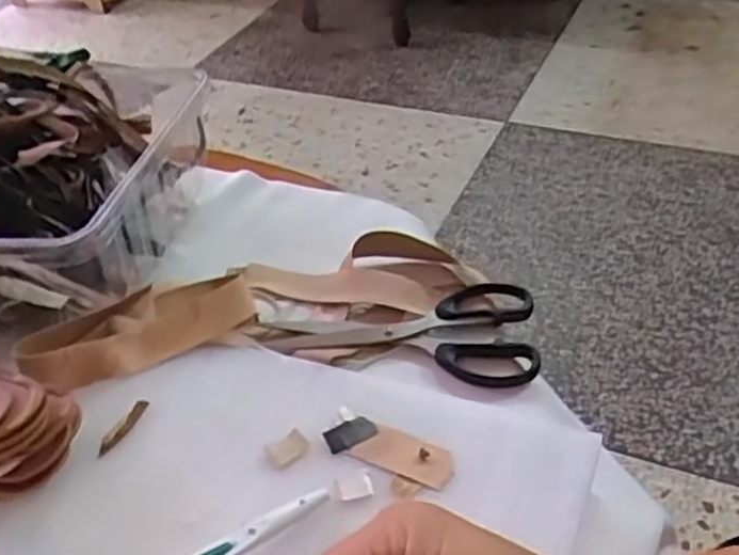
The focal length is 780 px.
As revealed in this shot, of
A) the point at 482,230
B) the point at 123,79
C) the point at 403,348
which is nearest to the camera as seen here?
the point at 403,348

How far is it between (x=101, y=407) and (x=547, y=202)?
1.417 meters

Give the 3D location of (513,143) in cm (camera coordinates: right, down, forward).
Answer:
(36.3, -33.7, 196.2)

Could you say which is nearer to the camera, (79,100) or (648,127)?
(79,100)

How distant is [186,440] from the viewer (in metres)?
0.483

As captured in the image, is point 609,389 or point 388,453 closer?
point 388,453

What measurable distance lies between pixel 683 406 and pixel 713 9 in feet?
5.088

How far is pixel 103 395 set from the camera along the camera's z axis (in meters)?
0.530

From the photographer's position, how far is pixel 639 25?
2.348 meters

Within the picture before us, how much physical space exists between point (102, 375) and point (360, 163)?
4.865 feet

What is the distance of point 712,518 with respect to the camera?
3.787 ft

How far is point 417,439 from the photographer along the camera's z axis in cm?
47.4

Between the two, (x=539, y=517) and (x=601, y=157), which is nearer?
(x=539, y=517)

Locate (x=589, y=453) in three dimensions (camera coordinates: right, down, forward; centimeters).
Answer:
(13.1, 10.5, 46.3)

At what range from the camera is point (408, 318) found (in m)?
0.567

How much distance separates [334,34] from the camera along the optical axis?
245.7cm

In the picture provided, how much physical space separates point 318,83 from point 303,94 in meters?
0.069

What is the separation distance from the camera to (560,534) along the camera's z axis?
0.432 metres

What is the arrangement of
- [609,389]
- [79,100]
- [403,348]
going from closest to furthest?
[403,348]
[79,100]
[609,389]

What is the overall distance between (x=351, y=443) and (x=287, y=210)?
302mm

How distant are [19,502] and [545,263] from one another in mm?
1327

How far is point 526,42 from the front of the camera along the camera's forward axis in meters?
2.468

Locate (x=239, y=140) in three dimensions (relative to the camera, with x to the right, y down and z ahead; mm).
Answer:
(-354, -374, 2151)
